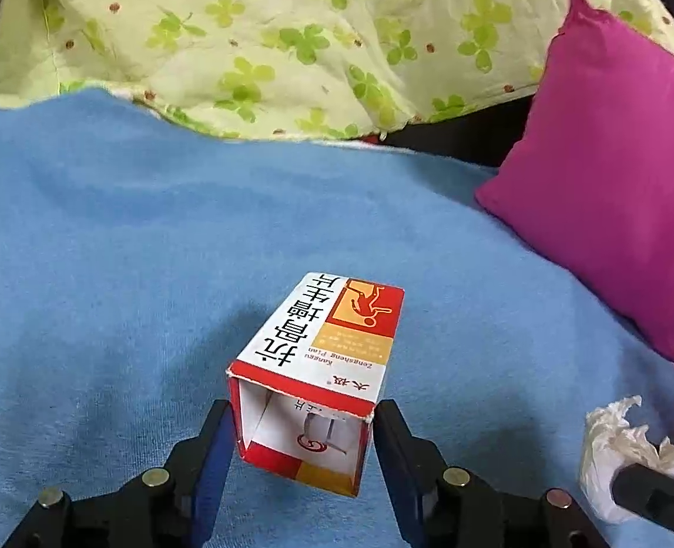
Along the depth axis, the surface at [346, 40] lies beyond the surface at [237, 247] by 14.6 in.
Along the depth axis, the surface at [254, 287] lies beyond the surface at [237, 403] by 5.1 in.
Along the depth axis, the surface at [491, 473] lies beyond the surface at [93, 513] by 4.4 in.
